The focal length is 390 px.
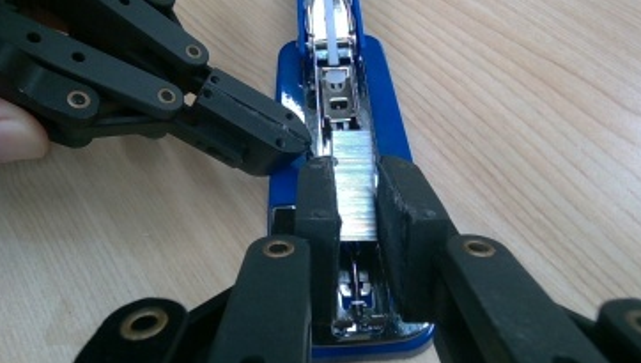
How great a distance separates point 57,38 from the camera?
99mm

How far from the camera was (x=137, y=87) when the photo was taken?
106 mm

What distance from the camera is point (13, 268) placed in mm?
147

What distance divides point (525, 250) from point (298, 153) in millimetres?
90

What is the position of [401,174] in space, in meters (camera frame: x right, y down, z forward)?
(0.019, -0.002, 0.091)

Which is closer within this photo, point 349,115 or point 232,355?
point 232,355

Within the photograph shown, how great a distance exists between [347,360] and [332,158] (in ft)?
0.221

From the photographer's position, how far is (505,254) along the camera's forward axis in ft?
0.224

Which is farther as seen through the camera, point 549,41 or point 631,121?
point 549,41

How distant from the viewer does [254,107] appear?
0.403 ft

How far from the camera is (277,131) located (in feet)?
0.408

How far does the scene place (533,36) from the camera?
0.608 feet

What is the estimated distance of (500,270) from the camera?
0.065m

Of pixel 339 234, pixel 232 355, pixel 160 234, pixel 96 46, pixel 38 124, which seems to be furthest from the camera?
pixel 160 234

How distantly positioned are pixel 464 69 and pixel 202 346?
164 millimetres

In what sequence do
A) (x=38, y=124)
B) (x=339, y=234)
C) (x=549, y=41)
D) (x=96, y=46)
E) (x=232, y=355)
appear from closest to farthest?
(x=232, y=355) < (x=339, y=234) < (x=38, y=124) < (x=96, y=46) < (x=549, y=41)

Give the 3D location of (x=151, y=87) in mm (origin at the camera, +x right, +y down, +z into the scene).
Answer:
(-48, -27, 108)

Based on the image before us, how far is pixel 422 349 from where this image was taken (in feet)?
0.407

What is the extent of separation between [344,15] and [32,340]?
0.540ft

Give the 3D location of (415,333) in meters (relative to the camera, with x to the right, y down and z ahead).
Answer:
(0.027, 0.043, 0.110)

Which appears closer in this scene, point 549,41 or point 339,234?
point 339,234

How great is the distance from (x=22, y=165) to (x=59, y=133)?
0.283 ft

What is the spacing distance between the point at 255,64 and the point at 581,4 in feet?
0.559
